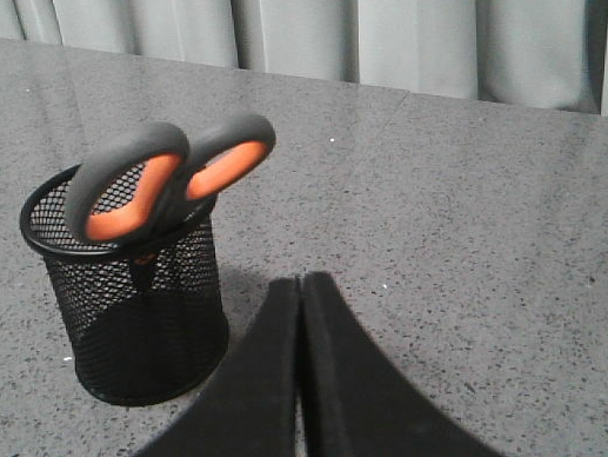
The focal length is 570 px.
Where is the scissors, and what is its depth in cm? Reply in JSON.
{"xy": [179, 177], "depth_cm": 22.1}
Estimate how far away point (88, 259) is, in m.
0.236
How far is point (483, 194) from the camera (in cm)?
44.3
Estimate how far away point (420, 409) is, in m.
0.069
